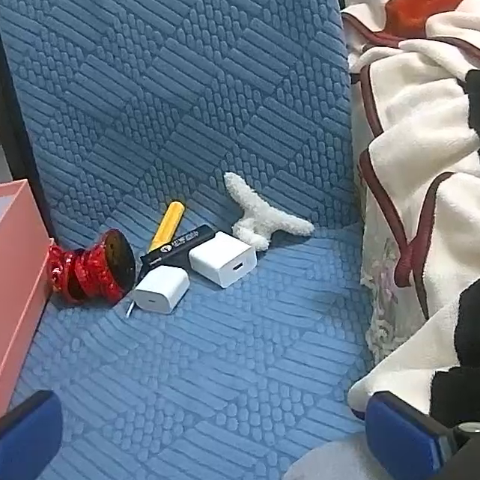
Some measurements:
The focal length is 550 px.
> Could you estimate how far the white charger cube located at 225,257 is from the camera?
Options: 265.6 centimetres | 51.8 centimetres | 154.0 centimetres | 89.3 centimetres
51.8 centimetres
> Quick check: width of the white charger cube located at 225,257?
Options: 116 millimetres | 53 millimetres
53 millimetres
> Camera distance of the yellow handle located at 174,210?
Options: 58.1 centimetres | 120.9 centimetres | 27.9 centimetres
58.1 centimetres
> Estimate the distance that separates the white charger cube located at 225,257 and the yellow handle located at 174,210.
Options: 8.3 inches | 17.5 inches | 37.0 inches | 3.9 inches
3.9 inches
